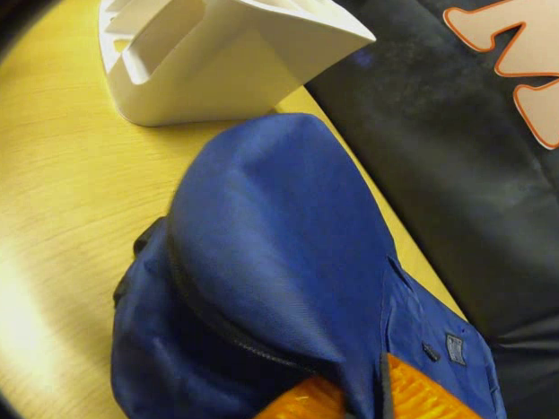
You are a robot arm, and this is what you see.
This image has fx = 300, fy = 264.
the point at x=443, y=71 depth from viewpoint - 430 mm
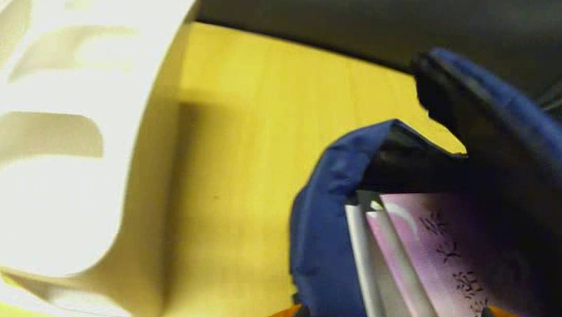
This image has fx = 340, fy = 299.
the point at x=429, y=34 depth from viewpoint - 463 mm
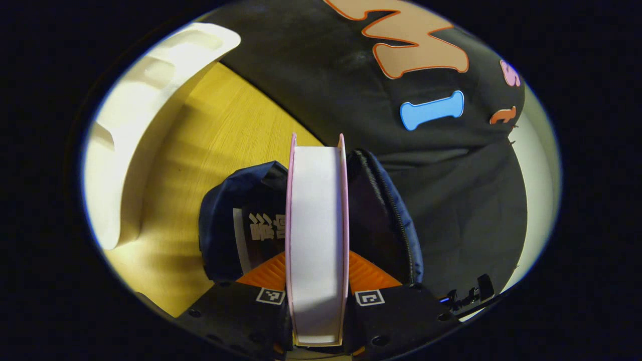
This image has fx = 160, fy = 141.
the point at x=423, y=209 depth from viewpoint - 715 mm
